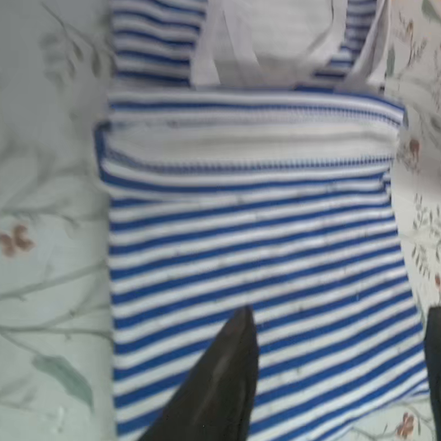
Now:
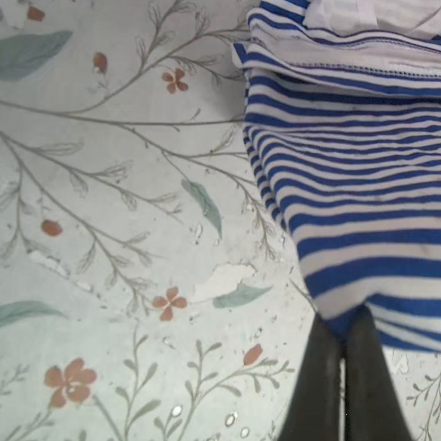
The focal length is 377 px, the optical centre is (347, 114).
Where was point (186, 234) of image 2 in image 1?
[43, 424]
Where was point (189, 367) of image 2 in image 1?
out of view
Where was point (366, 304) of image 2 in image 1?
moved
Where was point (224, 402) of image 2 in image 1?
out of view
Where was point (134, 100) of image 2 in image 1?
out of view
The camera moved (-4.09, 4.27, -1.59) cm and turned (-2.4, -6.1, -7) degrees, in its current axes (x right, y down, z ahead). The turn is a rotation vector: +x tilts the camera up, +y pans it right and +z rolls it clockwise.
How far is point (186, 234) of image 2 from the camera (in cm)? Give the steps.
Match in image 1: (43, 424)
Lens distortion: small, but non-square pixels can throw off triangulation
Depth by eye ≈ 19.1 cm
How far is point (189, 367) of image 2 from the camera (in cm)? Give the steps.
Match in image 1: out of view, so can't triangulate
Depth by eye ≈ 18.9 cm
